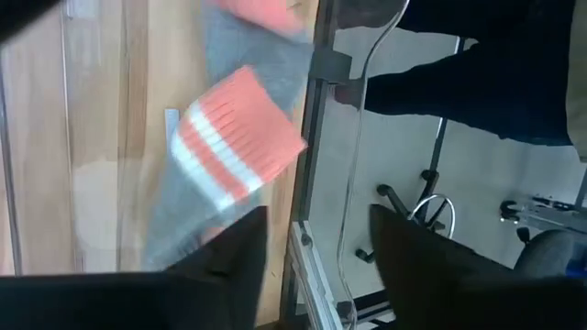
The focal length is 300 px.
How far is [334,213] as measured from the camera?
1.047 ft

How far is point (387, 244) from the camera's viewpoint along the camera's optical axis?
0.090 meters

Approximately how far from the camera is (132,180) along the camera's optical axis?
207 millimetres

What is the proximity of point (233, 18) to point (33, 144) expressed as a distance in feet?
0.499

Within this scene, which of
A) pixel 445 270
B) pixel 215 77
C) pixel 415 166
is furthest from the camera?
pixel 415 166

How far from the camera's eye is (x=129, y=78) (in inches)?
7.56

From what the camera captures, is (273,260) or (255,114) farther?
(273,260)

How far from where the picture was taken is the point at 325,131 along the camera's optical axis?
0.286 meters

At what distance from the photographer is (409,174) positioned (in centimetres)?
165.6

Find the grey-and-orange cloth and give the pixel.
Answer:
(229,157)

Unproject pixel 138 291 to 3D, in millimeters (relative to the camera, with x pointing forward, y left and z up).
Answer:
(35, 19, -15)

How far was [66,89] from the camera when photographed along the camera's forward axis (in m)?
0.176

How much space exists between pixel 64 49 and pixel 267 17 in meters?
0.136

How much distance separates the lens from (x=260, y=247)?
0.089m

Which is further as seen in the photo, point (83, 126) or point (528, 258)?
point (528, 258)

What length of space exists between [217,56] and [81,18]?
0.271 feet

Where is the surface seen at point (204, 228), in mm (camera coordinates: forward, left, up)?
(241, 73, -49)
